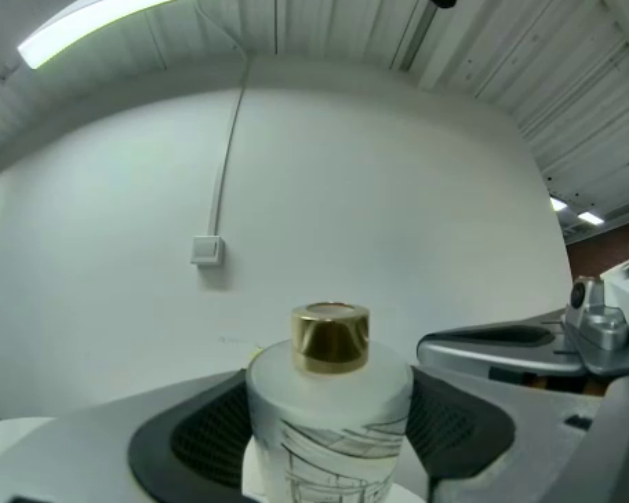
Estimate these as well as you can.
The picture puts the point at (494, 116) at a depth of one hundred eleven centimetres.
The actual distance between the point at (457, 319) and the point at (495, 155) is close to one hundred six centimetres.
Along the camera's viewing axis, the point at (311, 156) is seventy-seven centimetres out.
